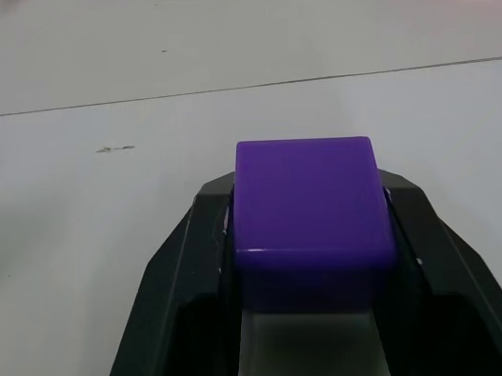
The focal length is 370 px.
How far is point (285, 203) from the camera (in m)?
0.070
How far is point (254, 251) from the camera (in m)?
0.064
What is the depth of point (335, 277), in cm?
6.5
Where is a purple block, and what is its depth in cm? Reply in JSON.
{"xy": [315, 246], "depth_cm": 6.4}
